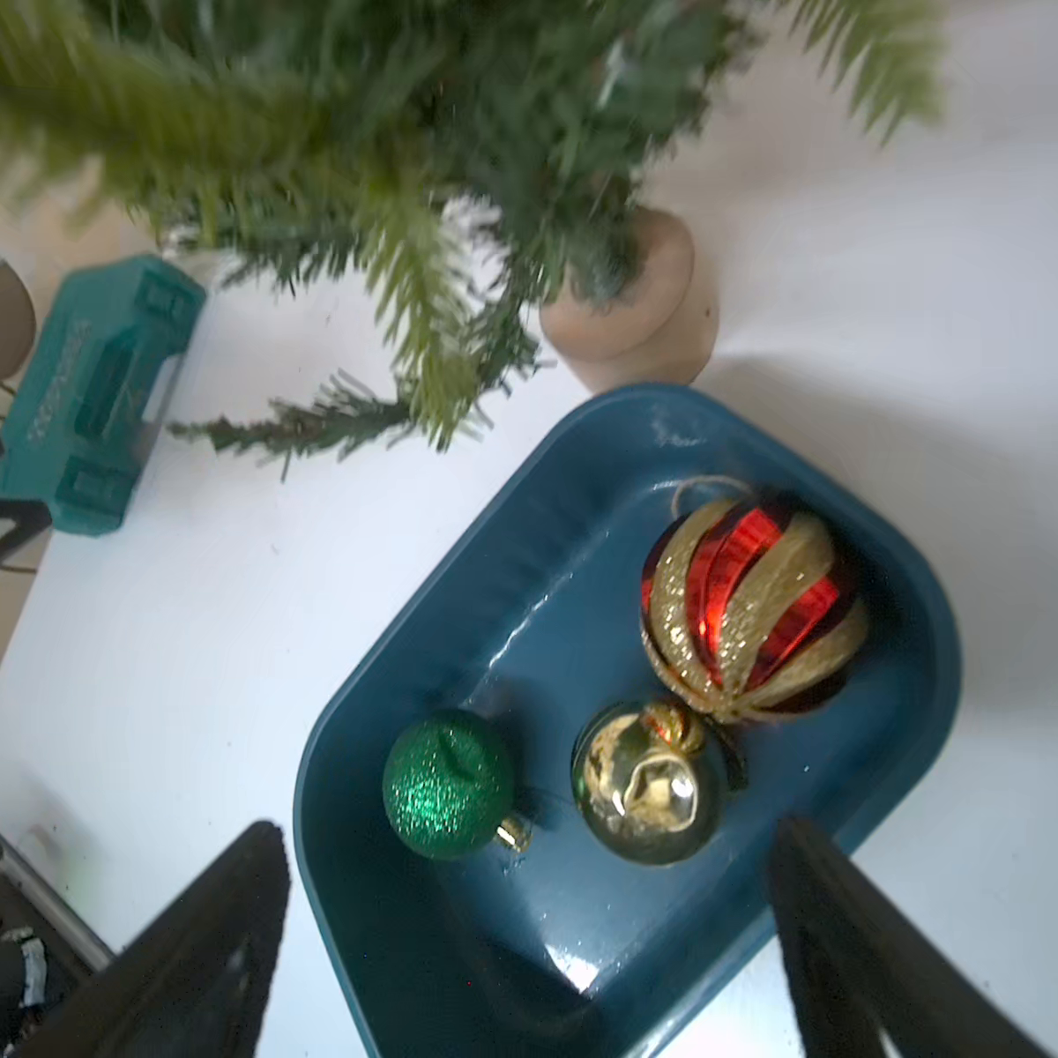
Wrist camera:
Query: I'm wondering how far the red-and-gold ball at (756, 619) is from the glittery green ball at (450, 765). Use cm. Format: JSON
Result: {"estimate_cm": 14.2}
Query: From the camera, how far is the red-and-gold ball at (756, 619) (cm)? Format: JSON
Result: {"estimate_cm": 18.6}
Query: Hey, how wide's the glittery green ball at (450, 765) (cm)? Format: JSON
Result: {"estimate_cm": 5.6}
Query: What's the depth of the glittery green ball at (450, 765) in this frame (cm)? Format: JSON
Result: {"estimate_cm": 25.4}
